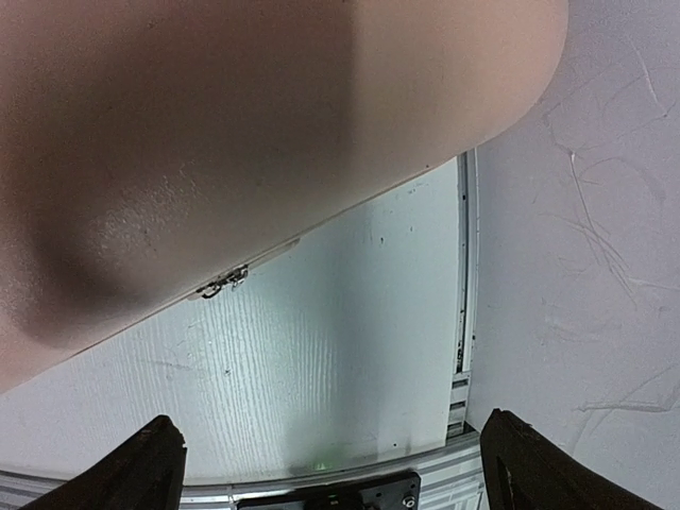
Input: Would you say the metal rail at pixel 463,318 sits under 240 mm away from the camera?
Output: Nope.
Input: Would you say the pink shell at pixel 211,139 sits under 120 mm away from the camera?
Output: Yep.
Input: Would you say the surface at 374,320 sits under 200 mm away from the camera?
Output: Nope.
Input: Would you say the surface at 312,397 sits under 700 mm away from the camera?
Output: Yep.
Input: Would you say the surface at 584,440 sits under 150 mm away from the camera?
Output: Nope.
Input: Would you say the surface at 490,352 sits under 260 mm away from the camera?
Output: Nope.
